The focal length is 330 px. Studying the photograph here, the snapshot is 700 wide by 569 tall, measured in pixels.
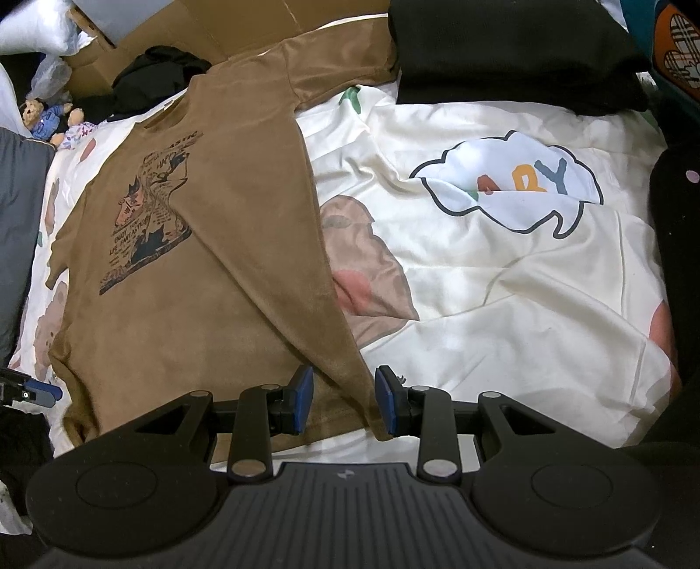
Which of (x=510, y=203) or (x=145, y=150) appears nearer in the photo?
(x=510, y=203)

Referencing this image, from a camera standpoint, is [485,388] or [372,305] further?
[372,305]

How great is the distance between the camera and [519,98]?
244mm

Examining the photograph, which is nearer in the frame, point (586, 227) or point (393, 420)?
point (393, 420)

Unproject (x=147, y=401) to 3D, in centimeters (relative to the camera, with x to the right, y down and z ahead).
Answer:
(-22.0, 11.5, 29.4)

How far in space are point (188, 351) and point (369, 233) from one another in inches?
8.12

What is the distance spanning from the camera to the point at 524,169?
0.765 feet

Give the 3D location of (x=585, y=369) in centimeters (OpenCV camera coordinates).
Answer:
(16.6, 5.1, 18.0)

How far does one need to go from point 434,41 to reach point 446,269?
23.2cm

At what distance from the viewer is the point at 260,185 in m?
0.326

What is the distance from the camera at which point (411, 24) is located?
0.795ft

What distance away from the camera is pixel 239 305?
283 millimetres

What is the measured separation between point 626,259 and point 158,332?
1.477 feet

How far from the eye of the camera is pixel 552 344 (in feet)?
0.632

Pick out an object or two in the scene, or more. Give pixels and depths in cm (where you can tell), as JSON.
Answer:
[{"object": "folded black garment", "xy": [516, 47], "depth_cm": 20.1}, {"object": "brown T-shirt", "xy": [183, 280], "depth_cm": 32.3}, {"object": "small teddy bear", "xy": [42, 120]}, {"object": "cream cartoon-print bedsheet", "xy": [502, 280], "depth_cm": 21.5}]

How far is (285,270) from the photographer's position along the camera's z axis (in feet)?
0.891

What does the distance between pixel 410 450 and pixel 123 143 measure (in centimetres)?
79.3

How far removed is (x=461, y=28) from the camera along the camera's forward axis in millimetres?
222
